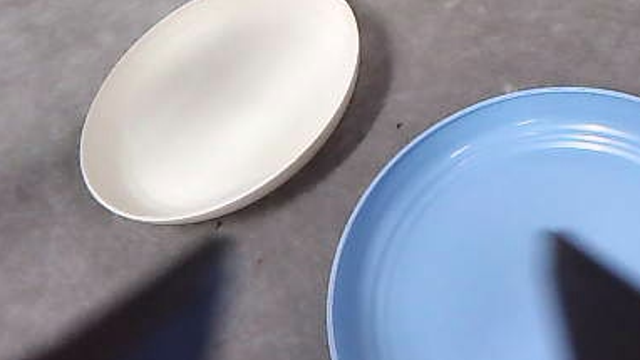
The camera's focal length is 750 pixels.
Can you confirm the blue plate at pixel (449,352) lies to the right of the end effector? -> Yep.
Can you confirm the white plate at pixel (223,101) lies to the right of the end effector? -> Nope.
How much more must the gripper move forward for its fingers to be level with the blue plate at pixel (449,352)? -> That'd be 17.0 centimetres.
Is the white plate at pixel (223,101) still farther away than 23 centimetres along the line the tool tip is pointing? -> Yep.
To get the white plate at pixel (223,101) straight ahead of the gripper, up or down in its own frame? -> The gripper should go down.
